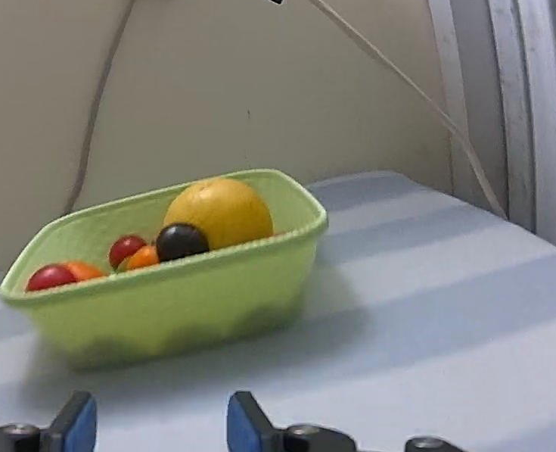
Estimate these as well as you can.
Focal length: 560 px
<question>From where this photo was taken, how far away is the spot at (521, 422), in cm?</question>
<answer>Approximately 19.4 centimeters.</answer>
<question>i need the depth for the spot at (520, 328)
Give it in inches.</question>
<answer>Approximately 9.9 inches.</answer>
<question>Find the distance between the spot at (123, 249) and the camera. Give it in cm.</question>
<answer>Approximately 38.7 centimeters.</answer>
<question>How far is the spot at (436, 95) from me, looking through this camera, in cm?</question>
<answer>Approximately 57.3 centimeters.</answer>
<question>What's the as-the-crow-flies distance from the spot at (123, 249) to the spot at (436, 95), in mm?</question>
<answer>Approximately 369 millimeters.</answer>
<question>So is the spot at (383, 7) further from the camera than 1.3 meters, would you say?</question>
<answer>No.</answer>
